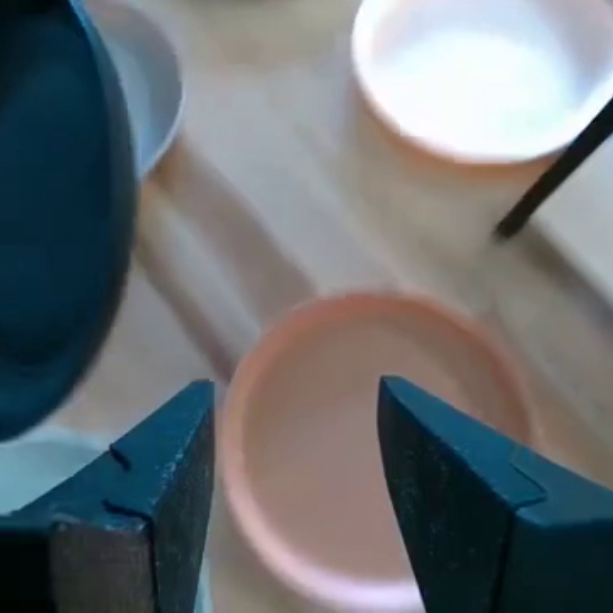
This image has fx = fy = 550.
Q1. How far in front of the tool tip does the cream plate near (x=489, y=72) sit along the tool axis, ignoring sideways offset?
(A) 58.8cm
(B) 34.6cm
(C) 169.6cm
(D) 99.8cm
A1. B

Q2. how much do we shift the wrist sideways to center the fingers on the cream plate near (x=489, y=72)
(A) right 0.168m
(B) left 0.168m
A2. A

